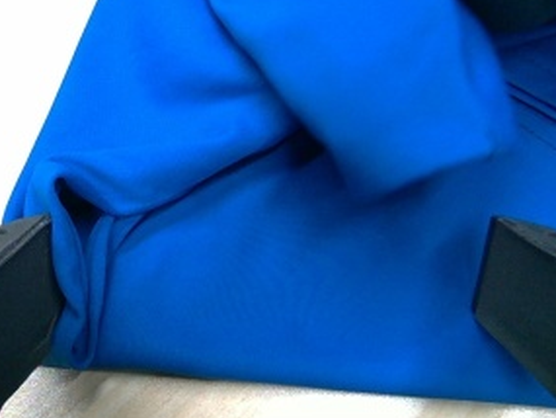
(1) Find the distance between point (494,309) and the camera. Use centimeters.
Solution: roughly 8.5 centimeters
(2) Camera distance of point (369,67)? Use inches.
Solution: roughly 3.2 inches
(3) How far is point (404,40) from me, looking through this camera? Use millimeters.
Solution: roughly 79 millimeters
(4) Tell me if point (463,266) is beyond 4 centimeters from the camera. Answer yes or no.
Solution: yes
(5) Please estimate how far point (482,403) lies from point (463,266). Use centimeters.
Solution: roughly 2.7 centimeters
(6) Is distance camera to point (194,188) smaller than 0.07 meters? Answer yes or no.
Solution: no
